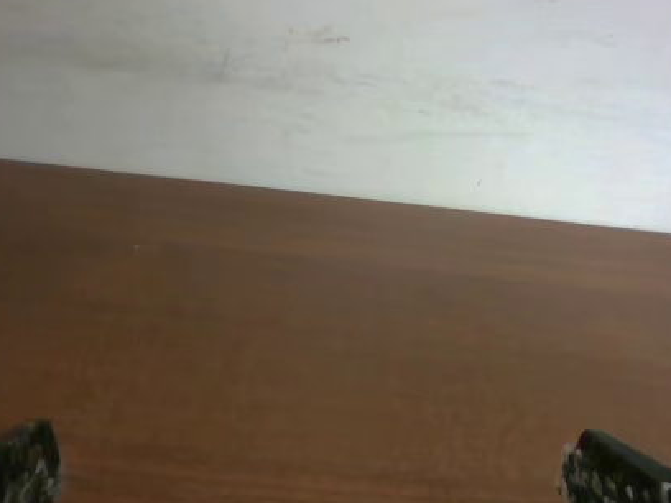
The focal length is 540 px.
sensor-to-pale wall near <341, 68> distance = 566 mm
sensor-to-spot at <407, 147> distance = 601 mm
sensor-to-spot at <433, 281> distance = 479 mm
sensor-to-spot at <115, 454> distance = 286 mm
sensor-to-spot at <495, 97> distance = 569 mm
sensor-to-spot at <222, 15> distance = 548 mm
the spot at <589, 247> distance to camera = 571 mm
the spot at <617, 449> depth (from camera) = 86 mm
